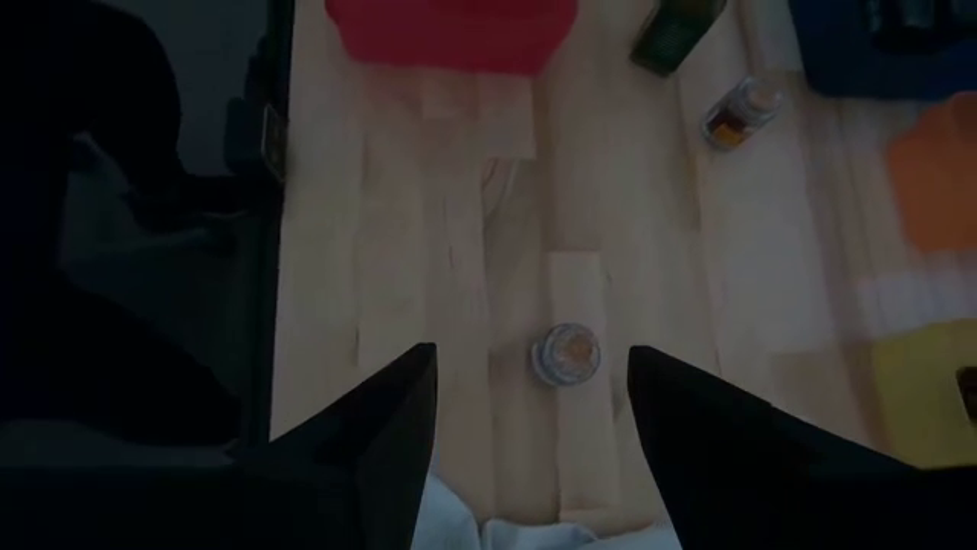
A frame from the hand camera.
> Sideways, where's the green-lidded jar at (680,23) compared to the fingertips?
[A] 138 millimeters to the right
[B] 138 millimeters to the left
A
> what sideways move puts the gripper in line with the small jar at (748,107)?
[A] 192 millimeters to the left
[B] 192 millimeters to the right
B
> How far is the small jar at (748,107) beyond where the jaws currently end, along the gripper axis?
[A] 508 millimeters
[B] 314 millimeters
B
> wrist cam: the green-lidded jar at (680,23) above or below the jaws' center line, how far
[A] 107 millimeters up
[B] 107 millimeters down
A
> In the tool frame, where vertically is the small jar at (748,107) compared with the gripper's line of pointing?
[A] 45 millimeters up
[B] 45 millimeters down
A
